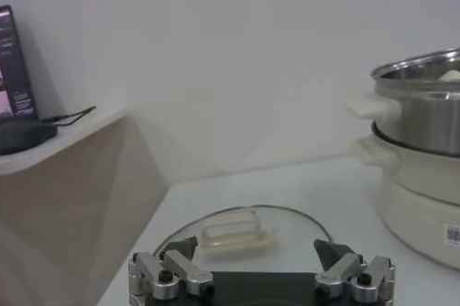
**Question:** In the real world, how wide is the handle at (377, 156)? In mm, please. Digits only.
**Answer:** 30

